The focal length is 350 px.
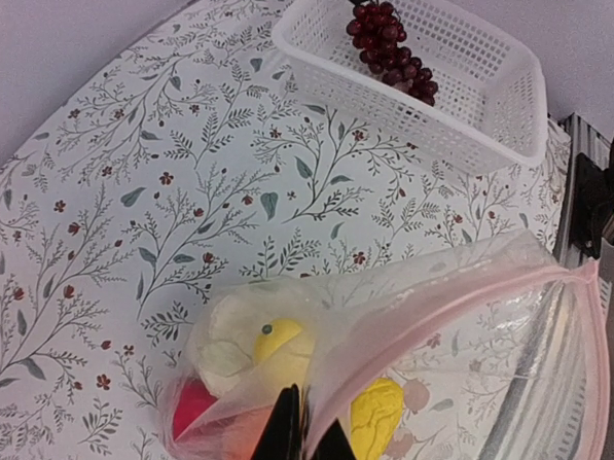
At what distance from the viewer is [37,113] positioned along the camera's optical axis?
386 millimetres

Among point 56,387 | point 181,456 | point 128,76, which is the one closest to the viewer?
point 181,456

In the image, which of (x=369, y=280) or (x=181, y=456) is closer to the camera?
(x=181, y=456)

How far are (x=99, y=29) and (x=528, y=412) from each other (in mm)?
779

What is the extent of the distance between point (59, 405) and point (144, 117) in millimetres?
363

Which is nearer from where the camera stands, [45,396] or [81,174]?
[45,396]

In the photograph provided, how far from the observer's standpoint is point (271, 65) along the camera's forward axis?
0.466m

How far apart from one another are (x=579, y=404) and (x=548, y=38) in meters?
0.600

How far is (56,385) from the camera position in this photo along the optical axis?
0.280 metres

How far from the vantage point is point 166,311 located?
0.329 meters

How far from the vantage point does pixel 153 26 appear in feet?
1.606

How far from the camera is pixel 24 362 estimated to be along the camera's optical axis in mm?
281

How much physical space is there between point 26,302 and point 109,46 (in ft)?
1.297

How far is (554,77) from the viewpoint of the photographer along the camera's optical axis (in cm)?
51.8

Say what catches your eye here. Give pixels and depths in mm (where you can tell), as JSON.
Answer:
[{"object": "white cauliflower", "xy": [223, 341]}, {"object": "bag", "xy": [511, 361], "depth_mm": 351}, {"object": "pinkish zipper", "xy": [412, 320]}, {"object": "red pepper", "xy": [192, 408], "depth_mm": 245}]

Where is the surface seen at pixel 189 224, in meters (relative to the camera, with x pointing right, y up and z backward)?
(-0.127, 0.005, -0.365)

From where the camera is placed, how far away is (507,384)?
1.116ft

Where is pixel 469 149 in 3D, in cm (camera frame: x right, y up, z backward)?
(18.8, 9.2, -37.0)
